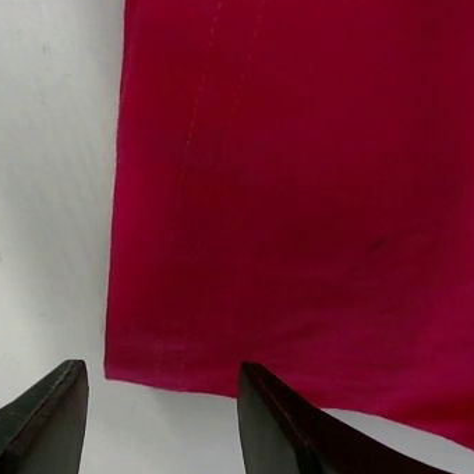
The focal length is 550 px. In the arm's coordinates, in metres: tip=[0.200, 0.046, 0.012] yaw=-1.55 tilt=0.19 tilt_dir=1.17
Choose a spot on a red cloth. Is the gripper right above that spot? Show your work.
Red cloth: at (364, 184)
Where the gripper would land: (164, 349)
Offset right in the picture ≈ 0.041 m
Offset up in the picture ≈ 0.058 m
Picture right, in the arm's axes = (cos(yaw), sin(yaw)) = (cos(-1.55), sin(-1.55)) = (0.021, -1.000)
Picture up, in the arm's axes = (-sin(yaw), cos(yaw)) = (1.000, 0.021)
Move = offset right × picture right + offset up × picture up = 0.041 × (0.021, -1.000) + 0.058 × (1.000, 0.021) = (0.059, -0.040) m
Goal = tip + move = (0.200, 0.046) + (0.059, -0.040) = (0.259, 0.006) m
Length of the move = √(0.059² + (-0.040)²) = 0.071 m
Lined up (within 0.02 m)? 0.071 ≥ 0.02, so no
